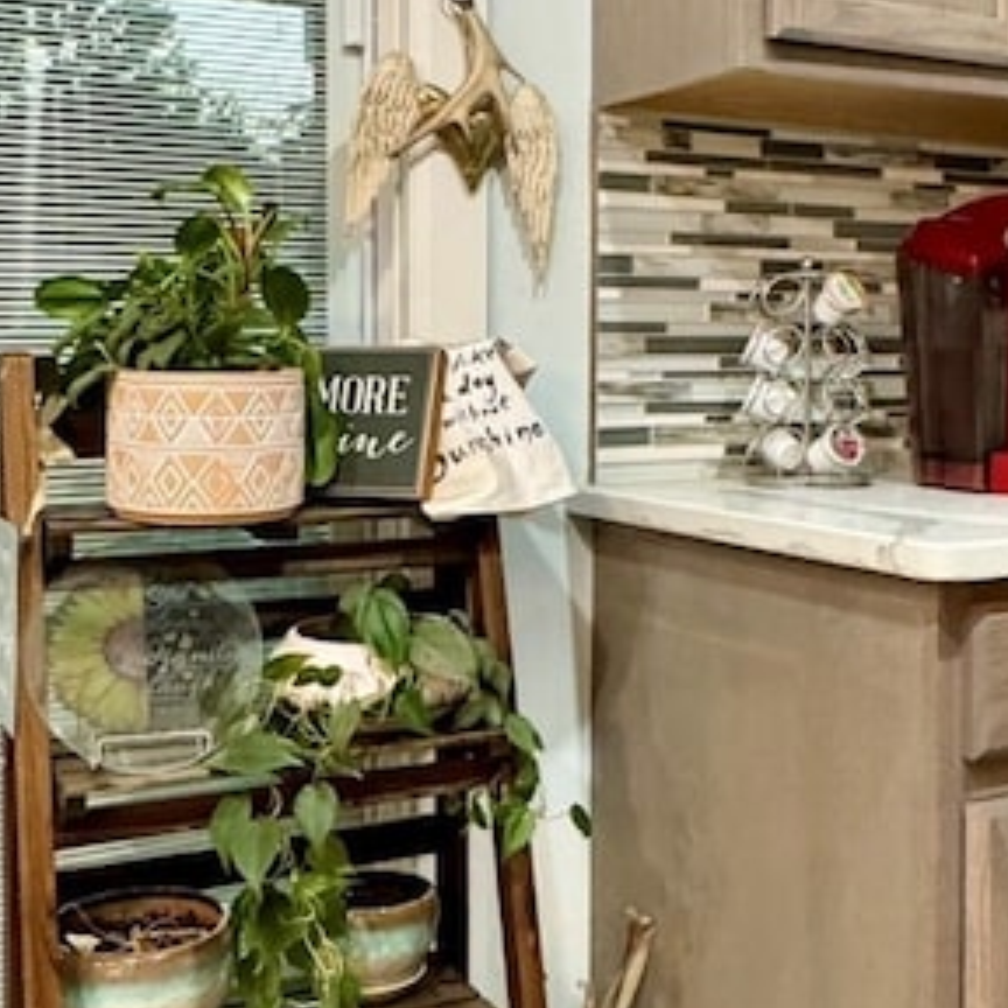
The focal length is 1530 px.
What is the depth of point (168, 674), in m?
1.29
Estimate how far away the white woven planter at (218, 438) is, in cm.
123.4
